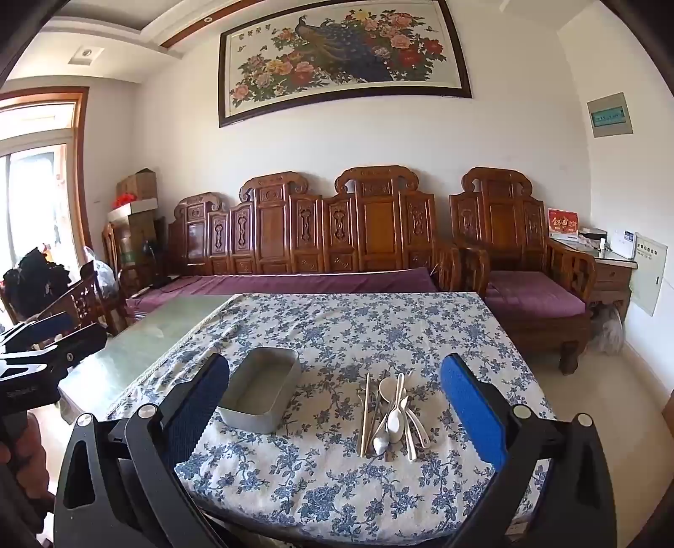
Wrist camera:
the spot at (x=275, y=144) → the spot at (x=142, y=349) length (feet): 5.0
the spot at (x=113, y=264) → the spot at (x=381, y=87) length (feet): 7.8
the spot at (x=460, y=96) → the spot at (x=319, y=273) length (feet): 5.0
the spot at (x=319, y=273) depth value (feet): 5.3
the spot at (x=381, y=87) camera range (feet): 4.3
camera range to the spot at (x=275, y=144) (feet): 5.2
closest to lens, the spot at (x=460, y=96) or the spot at (x=113, y=264): spot at (x=460, y=96)
distance camera to the spot at (x=142, y=349) (feet): 2.2
